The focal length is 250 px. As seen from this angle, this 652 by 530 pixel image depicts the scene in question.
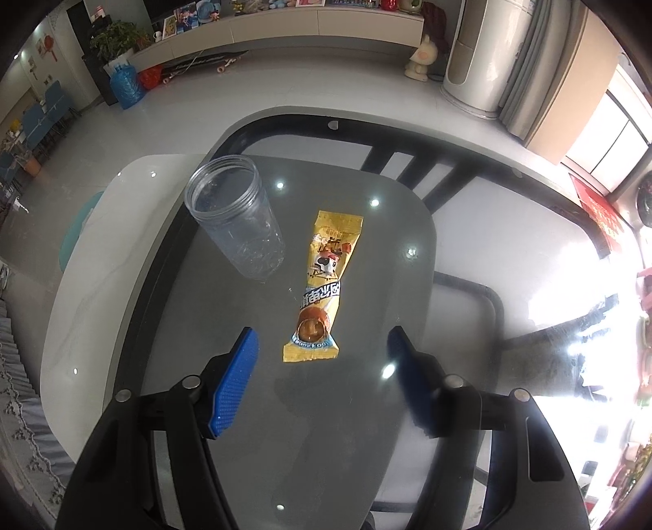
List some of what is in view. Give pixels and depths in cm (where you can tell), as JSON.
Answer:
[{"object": "clear empty jar", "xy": [236, 216]}, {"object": "yellow snack wrapper", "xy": [322, 285], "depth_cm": 18.4}, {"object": "smoked-glass tabletop", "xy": [253, 428]}]

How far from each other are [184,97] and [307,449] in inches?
78.47

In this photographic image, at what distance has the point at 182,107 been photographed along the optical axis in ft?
3.884

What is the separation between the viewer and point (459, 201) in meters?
0.363

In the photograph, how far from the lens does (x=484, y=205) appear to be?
34.5cm

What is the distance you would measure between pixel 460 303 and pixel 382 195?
0.506 m

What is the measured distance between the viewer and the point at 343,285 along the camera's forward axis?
0.818 feet

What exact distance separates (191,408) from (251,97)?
150.6 centimetres

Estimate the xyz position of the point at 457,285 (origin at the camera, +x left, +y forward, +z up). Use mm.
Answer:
(-395, 651, -38)

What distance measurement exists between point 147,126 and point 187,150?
665mm

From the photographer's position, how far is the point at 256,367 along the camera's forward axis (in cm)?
22.2

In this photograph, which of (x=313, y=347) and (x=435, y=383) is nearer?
(x=435, y=383)

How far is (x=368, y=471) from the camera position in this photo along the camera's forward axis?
18.1 centimetres

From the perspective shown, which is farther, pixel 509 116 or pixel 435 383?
pixel 509 116

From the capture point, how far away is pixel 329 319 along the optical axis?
0.584 ft

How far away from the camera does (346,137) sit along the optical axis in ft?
1.029

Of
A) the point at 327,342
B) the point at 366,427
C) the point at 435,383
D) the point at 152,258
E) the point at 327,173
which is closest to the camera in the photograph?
the point at 435,383

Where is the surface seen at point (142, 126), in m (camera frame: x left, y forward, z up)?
(1.245, 1.180, 1.013)
